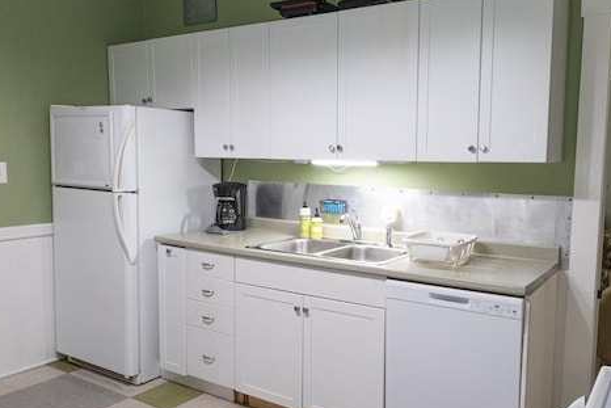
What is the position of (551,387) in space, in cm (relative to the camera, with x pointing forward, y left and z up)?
(261, -117, -88)

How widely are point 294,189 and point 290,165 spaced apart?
151 mm

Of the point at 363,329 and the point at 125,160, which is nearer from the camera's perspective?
the point at 363,329

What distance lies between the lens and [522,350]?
84.2 inches

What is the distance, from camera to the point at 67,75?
3.80 meters

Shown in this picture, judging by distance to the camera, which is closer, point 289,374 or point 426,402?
point 426,402

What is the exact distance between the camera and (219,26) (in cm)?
380

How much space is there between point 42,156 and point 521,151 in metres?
2.89

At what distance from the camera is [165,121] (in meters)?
3.47

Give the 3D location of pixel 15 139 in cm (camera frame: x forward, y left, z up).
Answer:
(356, 175, 39)

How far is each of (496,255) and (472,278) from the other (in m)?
0.59

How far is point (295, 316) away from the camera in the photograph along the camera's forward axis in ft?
9.21

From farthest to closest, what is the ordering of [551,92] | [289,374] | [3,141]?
[3,141], [289,374], [551,92]

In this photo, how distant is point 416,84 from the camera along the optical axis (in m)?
2.63

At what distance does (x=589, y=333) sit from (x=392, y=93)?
1.46 meters

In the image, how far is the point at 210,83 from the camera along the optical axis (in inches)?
135

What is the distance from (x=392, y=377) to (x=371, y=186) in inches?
44.5

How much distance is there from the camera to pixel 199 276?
321 cm

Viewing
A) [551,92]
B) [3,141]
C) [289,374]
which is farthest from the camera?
[3,141]

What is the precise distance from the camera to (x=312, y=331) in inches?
108

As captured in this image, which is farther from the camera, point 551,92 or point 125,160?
point 125,160

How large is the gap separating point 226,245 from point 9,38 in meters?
1.84

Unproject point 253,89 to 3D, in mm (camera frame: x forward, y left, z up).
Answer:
(3237, 290, 645)
